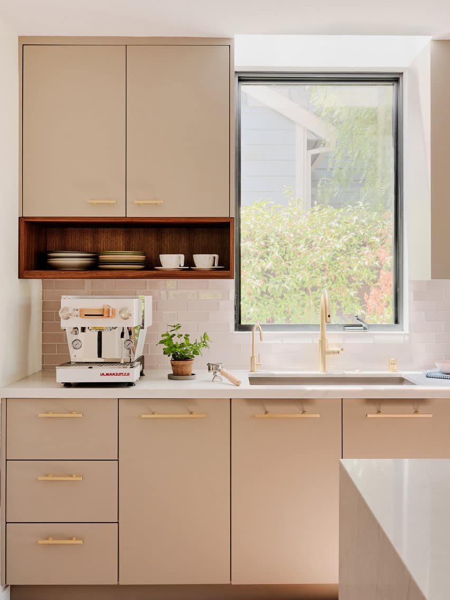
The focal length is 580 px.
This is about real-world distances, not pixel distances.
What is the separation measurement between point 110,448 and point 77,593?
67cm

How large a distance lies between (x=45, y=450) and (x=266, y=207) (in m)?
1.65

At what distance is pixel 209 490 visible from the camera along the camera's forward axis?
249 cm

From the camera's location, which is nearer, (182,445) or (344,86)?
(182,445)

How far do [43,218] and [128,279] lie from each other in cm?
55

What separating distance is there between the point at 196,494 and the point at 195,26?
6.77 feet

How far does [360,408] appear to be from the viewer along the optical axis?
247 cm

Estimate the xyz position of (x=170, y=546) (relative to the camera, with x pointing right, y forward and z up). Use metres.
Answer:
(-0.23, 2.49, -1.04)

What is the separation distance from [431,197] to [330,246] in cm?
63

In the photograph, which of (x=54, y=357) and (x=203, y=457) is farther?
(x=54, y=357)

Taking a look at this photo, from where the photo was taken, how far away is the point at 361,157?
316 cm

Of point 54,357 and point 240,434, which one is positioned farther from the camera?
point 54,357

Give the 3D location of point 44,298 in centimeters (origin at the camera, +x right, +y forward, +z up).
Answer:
(-95, 306, 1)

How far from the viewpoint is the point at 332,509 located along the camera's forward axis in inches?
97.7

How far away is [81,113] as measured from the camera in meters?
2.71

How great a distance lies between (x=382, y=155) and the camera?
315 cm

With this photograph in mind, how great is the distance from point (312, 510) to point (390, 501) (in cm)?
166

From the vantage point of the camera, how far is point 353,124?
10.4 feet

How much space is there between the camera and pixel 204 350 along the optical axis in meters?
3.05

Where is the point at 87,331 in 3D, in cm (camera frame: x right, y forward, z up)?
(-61, 258, -14)

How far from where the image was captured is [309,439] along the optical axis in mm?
2478
